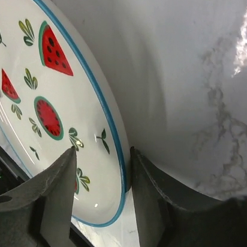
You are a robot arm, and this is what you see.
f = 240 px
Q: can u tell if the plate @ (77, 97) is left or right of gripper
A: left
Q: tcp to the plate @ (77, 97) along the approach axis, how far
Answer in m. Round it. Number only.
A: 0.03
